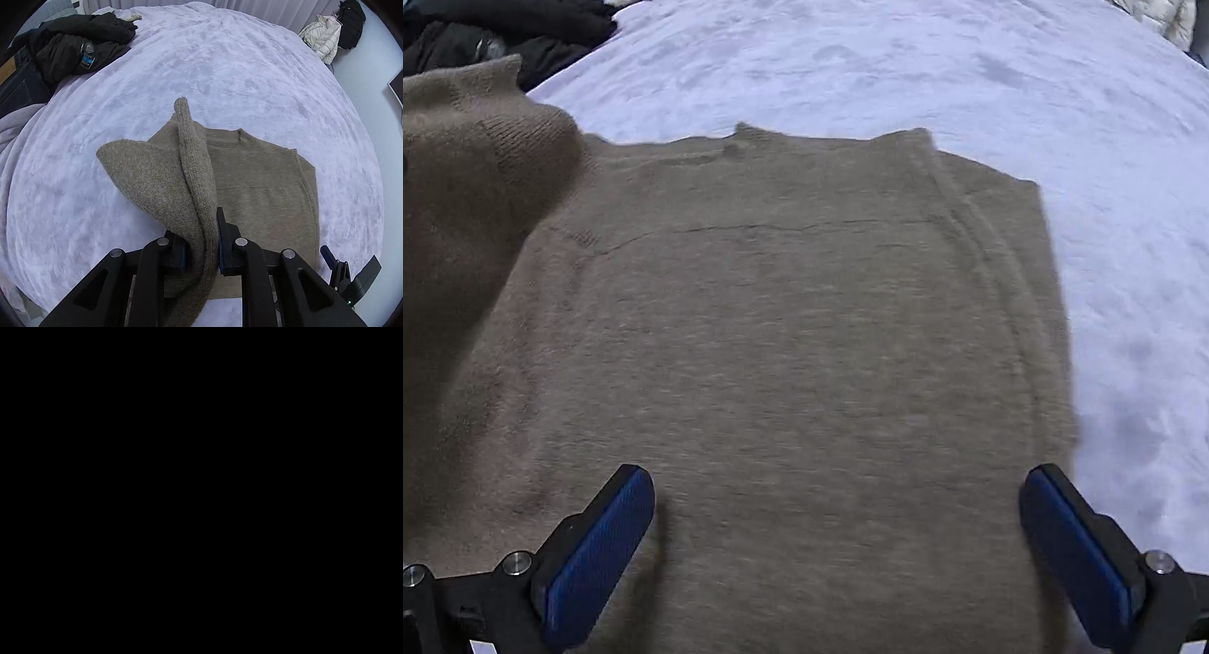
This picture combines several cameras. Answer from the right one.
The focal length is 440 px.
If you measured from the camera, would the point at (x=567, y=468) or the point at (x=995, y=277) be closer? Reply in plain English. The point at (x=567, y=468) is closest.
Estimate the distance that separates the point at (x=1208, y=307) and the brown knit sweater at (x=791, y=356). Reply in plain English. Somewhere around 8.5 in.
is the point at (x=806, y=182) behind the brown knit sweater at (x=791, y=356) depth-wise
(Y/N) Y
Which is further into the scene, the point at (x=752, y=604) or the point at (x=1073, y=406)? Reply in plain English. The point at (x=1073, y=406) is deeper.
At what distance from the camera does the point at (x=613, y=395) appear? Reply in plain English. Roughly 6.0 in from the viewpoint.
Where along the depth axis is the point at (x=1208, y=307), counting from the camera? Reply in plain English. Depth: 6.2 in.
